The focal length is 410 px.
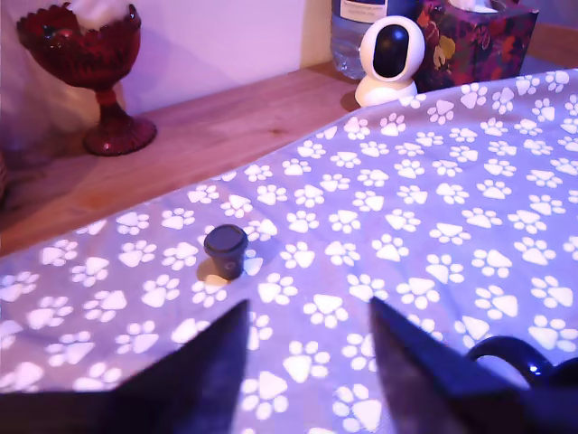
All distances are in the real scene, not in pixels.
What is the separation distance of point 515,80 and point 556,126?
0.078 meters

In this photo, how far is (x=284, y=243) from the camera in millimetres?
381

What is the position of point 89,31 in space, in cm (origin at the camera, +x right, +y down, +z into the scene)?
(-20.3, -19.1, 41.2)

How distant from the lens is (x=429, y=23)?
522 mm

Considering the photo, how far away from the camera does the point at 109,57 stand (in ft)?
1.450

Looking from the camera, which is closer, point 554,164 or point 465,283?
point 465,283

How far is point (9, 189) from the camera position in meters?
0.461

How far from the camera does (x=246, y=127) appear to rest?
54.4 cm

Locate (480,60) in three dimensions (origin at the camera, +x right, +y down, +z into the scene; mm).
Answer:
(228, -194, 494)

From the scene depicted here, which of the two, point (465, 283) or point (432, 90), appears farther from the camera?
point (432, 90)

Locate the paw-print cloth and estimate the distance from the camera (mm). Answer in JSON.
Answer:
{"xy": [470, 190], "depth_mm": 429}

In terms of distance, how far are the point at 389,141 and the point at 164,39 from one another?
32.7 centimetres

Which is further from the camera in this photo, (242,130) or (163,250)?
(242,130)

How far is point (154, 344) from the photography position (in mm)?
307

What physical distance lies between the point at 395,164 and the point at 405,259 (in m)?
0.147

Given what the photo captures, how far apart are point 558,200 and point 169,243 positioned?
38.7cm

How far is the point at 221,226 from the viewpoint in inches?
13.42

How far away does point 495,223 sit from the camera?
15.38 inches
